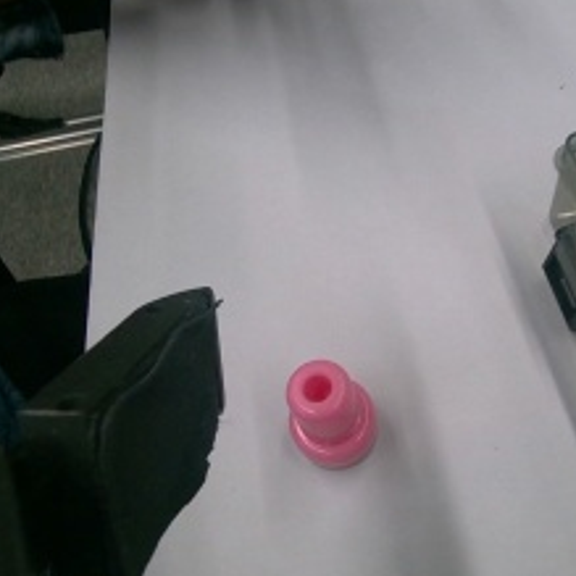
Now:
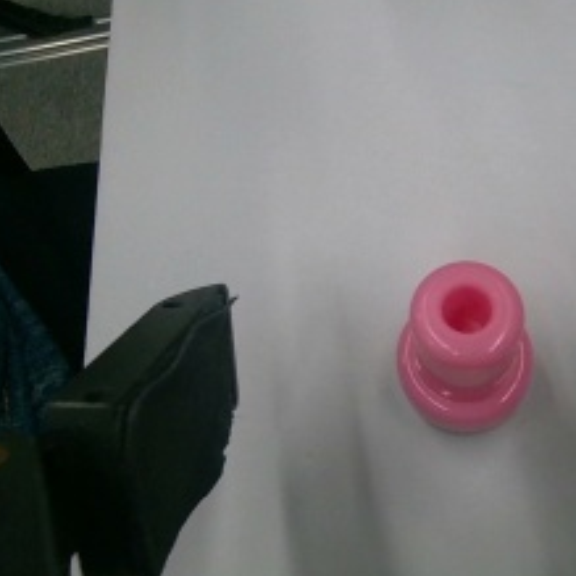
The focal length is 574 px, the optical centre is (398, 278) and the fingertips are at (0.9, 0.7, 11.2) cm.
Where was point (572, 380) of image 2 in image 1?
[408, 430]
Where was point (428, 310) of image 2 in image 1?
[296, 390]
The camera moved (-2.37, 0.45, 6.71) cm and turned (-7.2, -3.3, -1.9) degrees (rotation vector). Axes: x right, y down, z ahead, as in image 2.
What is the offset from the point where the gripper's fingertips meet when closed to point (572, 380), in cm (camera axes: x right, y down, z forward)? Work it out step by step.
Match in image 1: (408, 430)
Lens distortion: small
Without the rotation = (408, 430) rotated by (7.2, 3.3, 1.9) degrees = (437, 356)
Parallax in x = 437 - 572 = -135 px
Pixels from centre = 437 - 398 = 39 px
Depth = (focal length × move right - pixels from centre × move ahead) / parallax = (574 × (-2.37) - 39 × 6.71) / (-135) = (-1360.38 - 261.69) / (-135) = -1622.07 / (-135) = 12.0 cm
Right of the camera = (x - centre x) × depth / focal length = (572 - 398) × 12.0 / 574 = 3.6 cm
Down from the camera = (y - centre y) × depth / focal length = (380 - 278) × 12.0 / 574 = 2.1 cm
Offset = (right, down, depth) - fingertips = (3.6, 2.1, 12.0) - (0.9, 0.7, 11.2) = (2.7, 1.4, 0.8) cm
Between the fingers? maybe
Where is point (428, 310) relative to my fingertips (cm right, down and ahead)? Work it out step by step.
Match in image 1: (296, 390)
Lens distortion: small
Without the rotation = (296, 390) rotated by (7.2, 3.3, 1.9) degrees = (329, 313)
Parallax in x = 329 - 428 = -99 px
Pixels from centre = 329 - 398 = -69 px
Depth = (focal length × move right - pixels from centre × move ahead) / parallax = (574 × (-2.37) - (-69) × 6.71) / (-99) = (-1360.38 - (-462.99)) / (-99) = -897.39 / (-99) = 9.1 cm
Right of the camera = (x - centre x) × depth / focal length = (428 - 398) × 9.1 / 574 = 0.5 cm
Down from the camera = (y - centre y) × depth / focal length = (310 - 278) × 9.1 / 574 = 0.5 cm
Offset = (right, down, depth) - fingertips = (0.5, 0.5, 9.1) - (0.9, 0.7, 11.2) = (-0.4, -0.2, -2.1) cm
Between the fingers? yes
